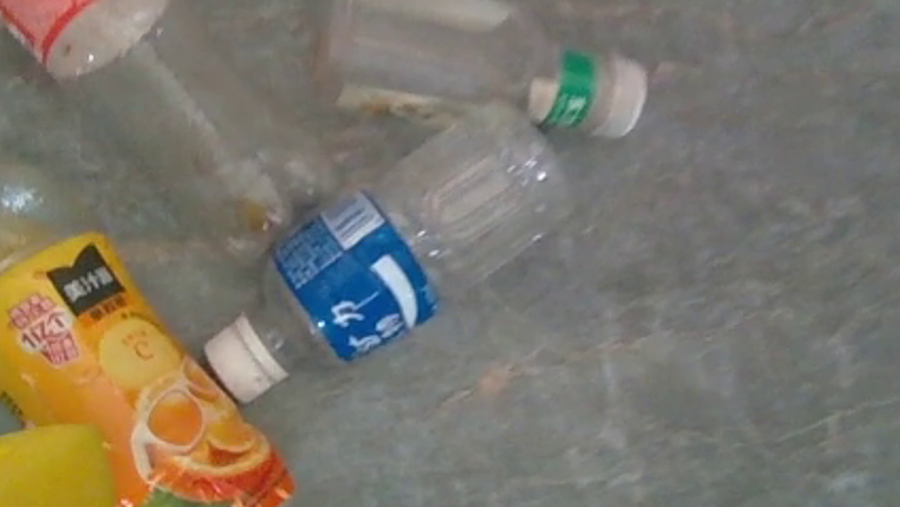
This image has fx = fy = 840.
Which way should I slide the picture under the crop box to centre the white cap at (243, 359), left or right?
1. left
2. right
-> 2. right
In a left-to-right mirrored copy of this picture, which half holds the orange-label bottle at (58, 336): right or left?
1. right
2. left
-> 1. right
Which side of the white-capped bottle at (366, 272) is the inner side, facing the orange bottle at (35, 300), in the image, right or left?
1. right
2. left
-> 2. left
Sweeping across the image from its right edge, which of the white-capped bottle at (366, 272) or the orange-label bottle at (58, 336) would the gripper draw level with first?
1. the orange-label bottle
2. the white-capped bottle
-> 2. the white-capped bottle
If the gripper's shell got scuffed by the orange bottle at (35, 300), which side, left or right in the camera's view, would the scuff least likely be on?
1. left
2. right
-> 2. right
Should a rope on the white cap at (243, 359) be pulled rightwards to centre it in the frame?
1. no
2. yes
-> 2. yes
